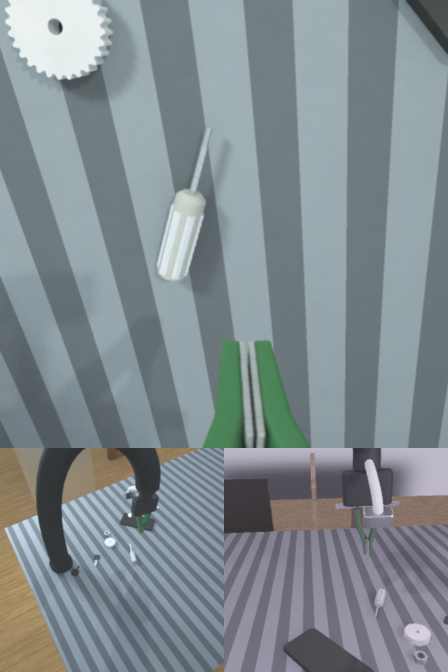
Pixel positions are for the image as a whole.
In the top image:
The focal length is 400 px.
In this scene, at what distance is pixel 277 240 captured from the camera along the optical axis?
9.20 inches

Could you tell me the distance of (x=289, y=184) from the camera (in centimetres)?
21.9

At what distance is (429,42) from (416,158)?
5.6cm

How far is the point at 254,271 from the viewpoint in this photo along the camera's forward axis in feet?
0.798

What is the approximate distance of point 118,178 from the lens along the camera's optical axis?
0.222m

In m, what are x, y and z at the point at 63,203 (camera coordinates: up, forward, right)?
(0.012, 0.229, -0.093)

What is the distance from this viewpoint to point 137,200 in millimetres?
227

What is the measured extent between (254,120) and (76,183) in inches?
4.13

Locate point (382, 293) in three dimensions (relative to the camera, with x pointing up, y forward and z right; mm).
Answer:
(-43, 246, 98)

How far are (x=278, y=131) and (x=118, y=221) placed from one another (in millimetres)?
105

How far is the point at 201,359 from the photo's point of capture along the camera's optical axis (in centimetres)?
27.5

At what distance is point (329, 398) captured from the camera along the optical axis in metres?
0.285

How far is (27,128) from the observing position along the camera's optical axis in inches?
8.33

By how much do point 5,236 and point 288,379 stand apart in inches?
8.18

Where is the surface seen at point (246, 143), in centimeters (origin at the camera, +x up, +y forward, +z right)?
(4.3, 21.0, 1.2)

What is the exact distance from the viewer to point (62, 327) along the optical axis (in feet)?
0.878
